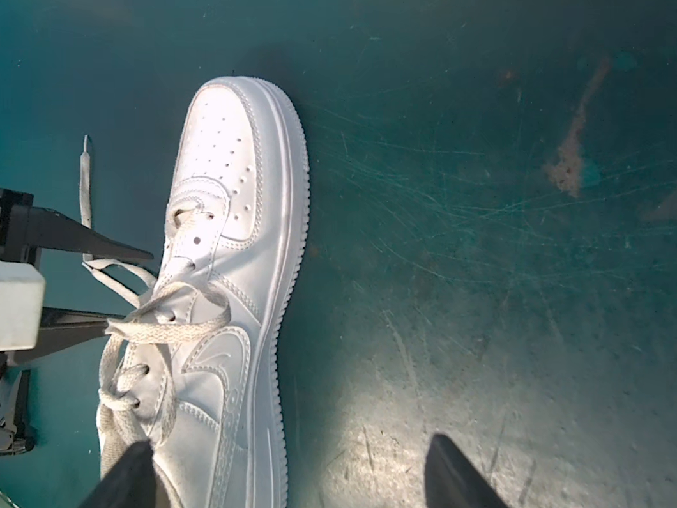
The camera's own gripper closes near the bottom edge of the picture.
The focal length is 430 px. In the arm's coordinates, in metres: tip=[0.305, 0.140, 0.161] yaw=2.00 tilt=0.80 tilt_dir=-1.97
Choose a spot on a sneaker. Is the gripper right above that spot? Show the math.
Sneaker: at (235, 275)
Spot straight below the gripper: (447, 342)
Offset right in the picture: about -0.093 m
Offset up in the picture: about 0.033 m
Picture right, in the arm's axes = (cos(yaw), sin(yaw)) = (cos(2.00), sin(2.00)) = (-0.416, 0.909)
Picture up, in the arm's axes = (-sin(yaw), cos(yaw)) = (-0.909, -0.416)
Move = offset right * picture right + offset up * picture up = -0.093 * (-0.416, 0.909) + 0.033 * (-0.909, -0.416) = (0.009, -0.098) m
Target = tip + move = (0.305, 0.140) + (0.009, -0.098) = (0.314, 0.042) m
Distance to move = sqrt(0.009^2 + (-0.098)^2) = 0.098 m
Lined up (within 0.02 m)? 0.098 >= 0.02, so no
